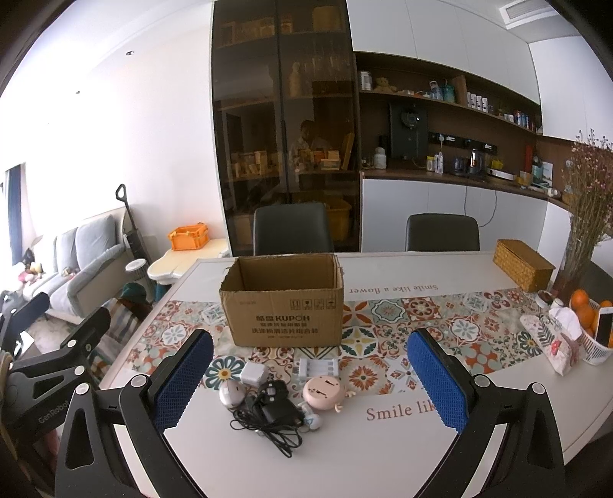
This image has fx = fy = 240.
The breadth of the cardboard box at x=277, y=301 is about 8.9 inches.
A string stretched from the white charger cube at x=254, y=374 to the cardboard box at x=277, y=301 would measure 5.6 inches.
